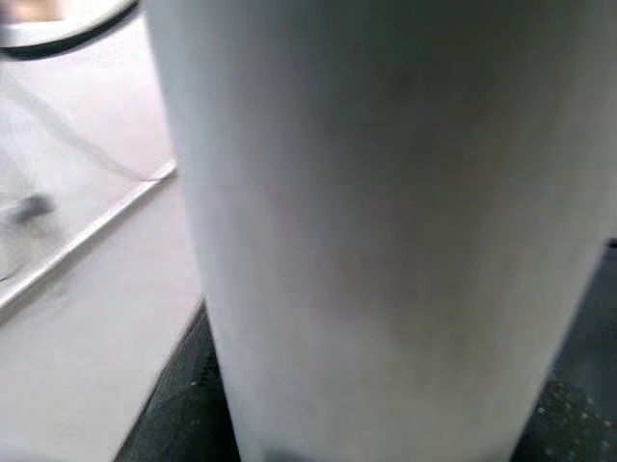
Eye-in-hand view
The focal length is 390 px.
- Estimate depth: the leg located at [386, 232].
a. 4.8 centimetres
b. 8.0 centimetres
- a
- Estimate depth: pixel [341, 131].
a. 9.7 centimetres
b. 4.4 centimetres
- b
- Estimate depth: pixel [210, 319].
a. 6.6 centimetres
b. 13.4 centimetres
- a
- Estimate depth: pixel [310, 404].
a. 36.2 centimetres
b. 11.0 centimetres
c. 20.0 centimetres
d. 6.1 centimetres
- d
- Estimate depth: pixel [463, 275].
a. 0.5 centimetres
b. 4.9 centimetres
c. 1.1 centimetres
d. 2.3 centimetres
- b
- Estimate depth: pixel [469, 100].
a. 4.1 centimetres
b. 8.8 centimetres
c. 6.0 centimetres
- a
